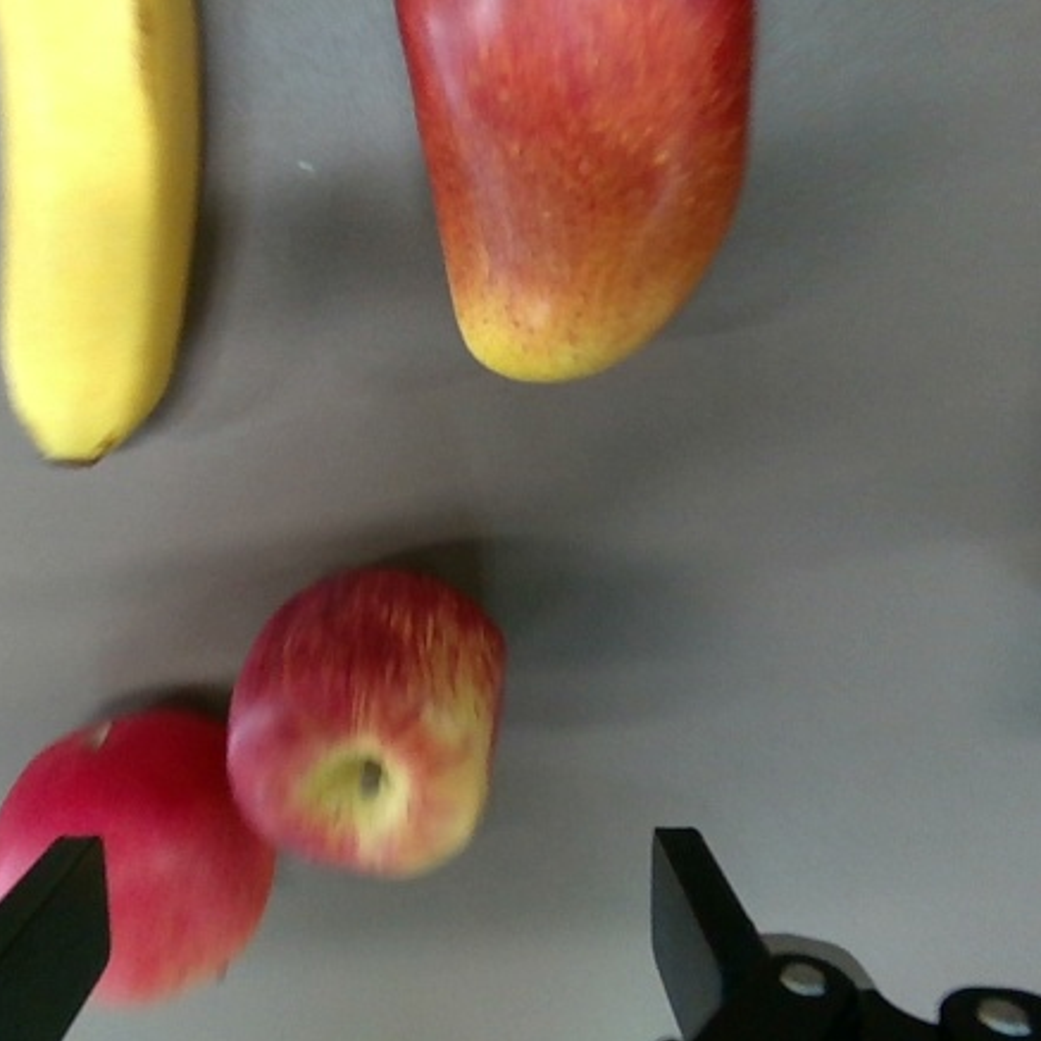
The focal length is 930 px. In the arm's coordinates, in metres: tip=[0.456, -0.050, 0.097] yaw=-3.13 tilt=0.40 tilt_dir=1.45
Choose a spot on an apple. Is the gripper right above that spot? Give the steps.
Apple: at (368, 720)
Spot straight below the gripper: (408, 676)
Offset right in the picture ≈ -0.008 m
Offset up in the picture ≈ -0.007 m
Picture right, in the arm's axes = (cos(yaw), sin(yaw)) = (cos(-3.13), sin(-3.13)) = (-1.000, -0.012)
Picture up, in the arm's axes = (-sin(yaw), cos(yaw)) = (0.012, -1.000)
Move = offset right × picture right + offset up × picture up = -0.008 × (-1.000, -0.012) + (-0.007) × (0.012, -1.000) = (0.008, 0.007) m
New position = tip + move = (0.456, -0.050) + (0.008, 0.007) = (0.464, -0.043) m
Distance to move = √(0.008² + 0.007²) = 0.011 m
Lined up (within 0.02 m)? 0.011 < 0.02, so yes
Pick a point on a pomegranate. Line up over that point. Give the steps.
Pomegranate: at (139, 854)
Spot straight below the gripper: (408, 676)
Offset right in the picture ≈ -0.070 m
Offset up in the picture ≈ -0.053 m
Picture right, in the arm's axes = (cos(yaw), sin(yaw)) = (cos(-3.13), sin(-3.13)) = (-1.000, -0.012)
Picture up, in the arm's axes = (-sin(yaw), cos(yaw)) = (0.012, -1.000)
Move = offset right × picture right + offset up × picture up = -0.070 × (-1.000, -0.012) + (-0.053) × (0.012, -1.000) = (0.069, 0.054) m
New position = tip + move = (0.456, -0.050) + (0.069, 0.054) = (0.525, 0.004) m
Distance to move = √(0.069² + 0.054²) = 0.088 m
Lined up before the move (within 0.02 m)? 0.088 ≥ 0.02, so no
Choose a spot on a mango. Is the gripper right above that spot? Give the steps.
Mango: at (580, 136)
Spot straight below the gripper: (408, 676)
Offset right in the picture ≈ 0.033 m
Offset up in the picture ≈ 0.113 m
Picture right, in the arm's axes = (cos(yaw), sin(yaw)) = (cos(-3.13), sin(-3.13)) = (-1.000, -0.012)
Picture up, in the arm's axes = (-sin(yaw), cos(yaw)) = (0.012, -1.000)
Move = offset right × picture right + offset up × picture up = 0.033 × (-1.000, -0.012) + 0.113 × (0.012, -1.000) = (-0.032, -0.113) m
New position = tip + move = (0.456, -0.050) + (-0.032, -0.113) = (0.424, -0.163) m
Distance to move = √((-0.032)² + (-0.113)²) = 0.117 m
Lined up (within 0.02 m)? 0.117 ≥ 0.02, so no
